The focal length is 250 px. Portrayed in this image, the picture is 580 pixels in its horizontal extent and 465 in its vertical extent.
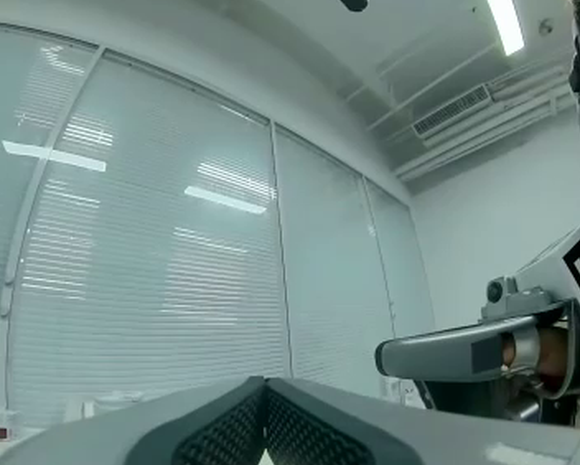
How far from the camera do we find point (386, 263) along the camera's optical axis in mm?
2077

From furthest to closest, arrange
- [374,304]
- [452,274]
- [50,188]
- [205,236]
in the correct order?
1. [452,274]
2. [374,304]
3. [205,236]
4. [50,188]

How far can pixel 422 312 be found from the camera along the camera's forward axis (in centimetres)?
232.1

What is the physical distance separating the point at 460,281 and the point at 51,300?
3252 millimetres

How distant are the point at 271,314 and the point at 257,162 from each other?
856mm

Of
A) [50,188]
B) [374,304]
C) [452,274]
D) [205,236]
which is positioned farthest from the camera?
[452,274]

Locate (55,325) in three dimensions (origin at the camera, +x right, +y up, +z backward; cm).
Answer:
(-71.1, -26.9, -52.7)

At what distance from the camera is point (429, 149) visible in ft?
9.071

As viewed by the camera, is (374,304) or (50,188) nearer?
(50,188)

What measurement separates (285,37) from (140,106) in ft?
5.911

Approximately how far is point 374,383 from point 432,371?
166.0 cm

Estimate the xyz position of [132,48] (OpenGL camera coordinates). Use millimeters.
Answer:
(-834, 1062, -1077)

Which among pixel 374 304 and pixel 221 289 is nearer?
pixel 221 289

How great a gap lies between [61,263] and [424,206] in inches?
135.92

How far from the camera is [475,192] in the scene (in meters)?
2.628

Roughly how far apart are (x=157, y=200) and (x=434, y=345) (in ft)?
3.379

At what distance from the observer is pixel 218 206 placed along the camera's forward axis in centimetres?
112.3

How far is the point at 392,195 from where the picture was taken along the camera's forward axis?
2.707 metres

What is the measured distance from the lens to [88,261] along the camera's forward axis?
2.193ft

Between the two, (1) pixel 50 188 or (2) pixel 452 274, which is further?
(2) pixel 452 274

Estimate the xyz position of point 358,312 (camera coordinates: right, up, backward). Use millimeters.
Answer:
(456, -515, -1562)

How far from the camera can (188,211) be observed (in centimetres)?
100.9

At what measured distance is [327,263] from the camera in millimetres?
1512
